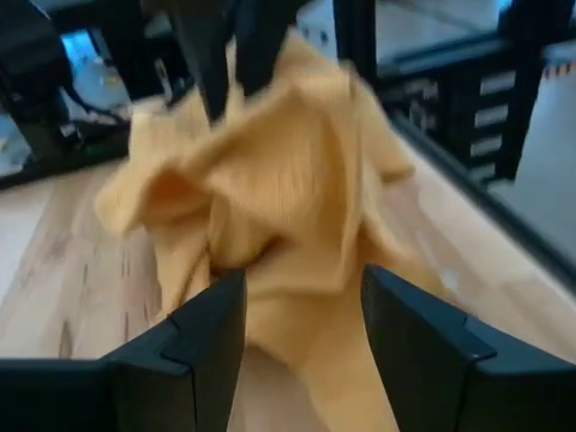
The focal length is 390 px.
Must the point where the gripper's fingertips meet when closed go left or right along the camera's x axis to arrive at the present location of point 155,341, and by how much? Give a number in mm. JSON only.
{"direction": "left", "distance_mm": 27}

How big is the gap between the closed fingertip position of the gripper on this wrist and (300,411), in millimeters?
118

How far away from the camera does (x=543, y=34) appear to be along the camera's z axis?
469 mm

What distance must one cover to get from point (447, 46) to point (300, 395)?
460mm

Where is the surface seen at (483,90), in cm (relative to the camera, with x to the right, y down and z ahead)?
(24.1, -15.6, 49.2)

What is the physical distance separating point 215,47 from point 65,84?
0.33 metres

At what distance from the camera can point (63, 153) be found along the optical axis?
0.43 metres

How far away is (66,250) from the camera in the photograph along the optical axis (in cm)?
32.8

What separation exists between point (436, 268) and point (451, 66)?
0.32 metres

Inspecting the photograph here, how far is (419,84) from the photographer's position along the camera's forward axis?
478mm

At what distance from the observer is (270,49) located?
0.16 metres

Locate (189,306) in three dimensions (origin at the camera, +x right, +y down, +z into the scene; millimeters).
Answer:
(-20, 19, 78)

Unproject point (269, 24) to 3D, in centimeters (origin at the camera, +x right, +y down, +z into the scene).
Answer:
(-0.8, -7.9, 16.0)

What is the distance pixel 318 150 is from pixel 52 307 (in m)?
0.24

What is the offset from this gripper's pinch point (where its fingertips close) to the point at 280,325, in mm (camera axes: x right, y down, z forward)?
(-9, 33, 78)

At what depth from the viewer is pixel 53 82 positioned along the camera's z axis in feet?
1.29

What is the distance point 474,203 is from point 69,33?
718mm

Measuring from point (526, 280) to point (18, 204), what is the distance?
0.46m

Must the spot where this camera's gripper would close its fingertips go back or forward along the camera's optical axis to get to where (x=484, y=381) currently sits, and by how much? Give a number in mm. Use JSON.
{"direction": "back", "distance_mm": 53}

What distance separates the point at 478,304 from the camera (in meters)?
0.23

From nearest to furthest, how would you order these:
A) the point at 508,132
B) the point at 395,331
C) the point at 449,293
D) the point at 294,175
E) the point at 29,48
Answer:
the point at 395,331
the point at 294,175
the point at 449,293
the point at 29,48
the point at 508,132

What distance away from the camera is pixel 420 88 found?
1.580ft

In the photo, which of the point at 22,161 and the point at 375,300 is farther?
the point at 22,161

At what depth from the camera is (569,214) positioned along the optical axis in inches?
54.77

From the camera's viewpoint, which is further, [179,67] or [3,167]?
[179,67]

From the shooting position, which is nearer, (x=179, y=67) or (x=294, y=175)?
(x=294, y=175)

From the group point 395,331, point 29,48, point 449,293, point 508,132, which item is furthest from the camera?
point 508,132
